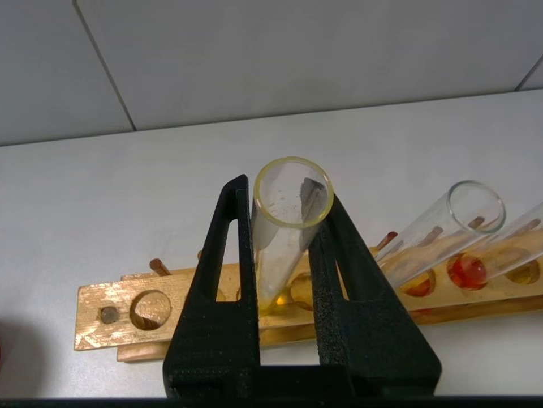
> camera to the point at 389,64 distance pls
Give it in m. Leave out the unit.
0.353
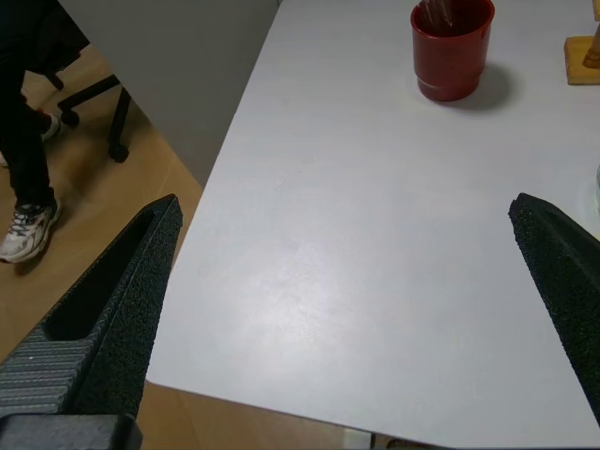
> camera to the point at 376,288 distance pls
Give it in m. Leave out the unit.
0.389
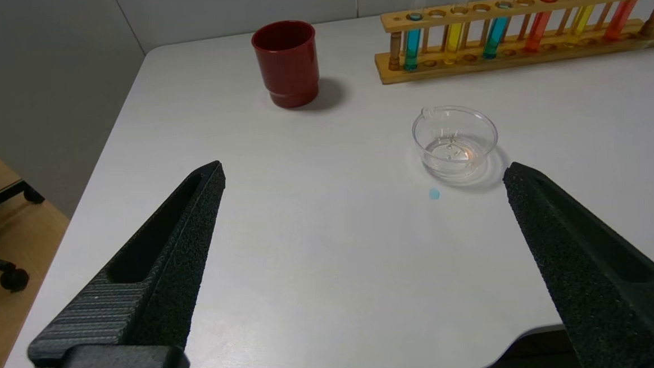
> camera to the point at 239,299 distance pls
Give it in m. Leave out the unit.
0.332
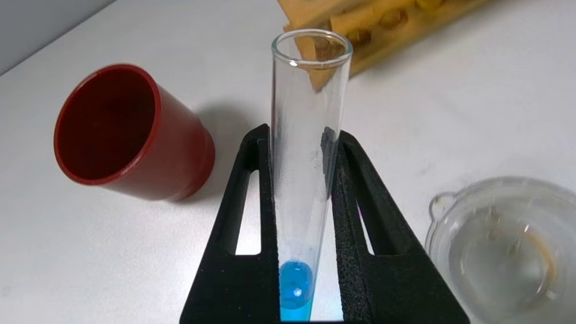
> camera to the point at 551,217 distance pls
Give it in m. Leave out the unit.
0.233
